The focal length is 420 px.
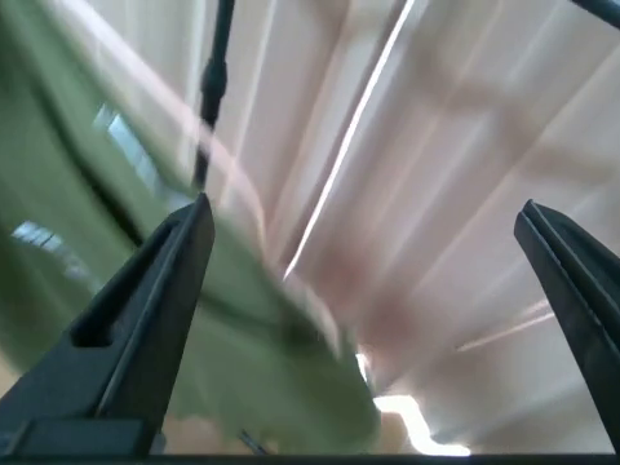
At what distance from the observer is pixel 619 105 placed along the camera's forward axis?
484 mm

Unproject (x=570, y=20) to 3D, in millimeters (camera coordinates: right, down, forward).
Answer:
(307, -250, 472)

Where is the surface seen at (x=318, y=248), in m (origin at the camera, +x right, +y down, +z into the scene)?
(0.023, 0.039, 0.998)

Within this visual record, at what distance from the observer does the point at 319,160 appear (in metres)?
0.820

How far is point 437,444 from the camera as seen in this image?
1.155 metres

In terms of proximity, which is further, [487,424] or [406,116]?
[487,424]

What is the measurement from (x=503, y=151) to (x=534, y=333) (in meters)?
0.363

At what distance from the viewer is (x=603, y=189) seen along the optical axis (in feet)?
1.797

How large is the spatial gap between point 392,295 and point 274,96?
0.493 metres

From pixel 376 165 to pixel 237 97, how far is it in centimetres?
33.5

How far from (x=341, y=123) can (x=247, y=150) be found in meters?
0.291

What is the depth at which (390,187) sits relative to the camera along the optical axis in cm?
77.2

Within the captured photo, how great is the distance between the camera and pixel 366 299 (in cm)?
100.6

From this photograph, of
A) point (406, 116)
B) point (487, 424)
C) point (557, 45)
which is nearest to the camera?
point (557, 45)

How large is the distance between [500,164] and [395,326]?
503mm

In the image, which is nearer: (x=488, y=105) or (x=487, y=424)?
(x=488, y=105)

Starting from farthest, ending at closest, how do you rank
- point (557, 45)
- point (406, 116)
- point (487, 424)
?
point (487, 424), point (406, 116), point (557, 45)

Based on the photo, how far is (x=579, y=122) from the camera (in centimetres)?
52.1

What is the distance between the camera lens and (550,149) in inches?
22.04

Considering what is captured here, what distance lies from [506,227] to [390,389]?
67.5cm

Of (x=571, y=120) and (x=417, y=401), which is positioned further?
(x=417, y=401)

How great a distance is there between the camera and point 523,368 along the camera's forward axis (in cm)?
81.0

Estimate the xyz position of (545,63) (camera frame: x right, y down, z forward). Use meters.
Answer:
(0.299, -0.213, 0.510)
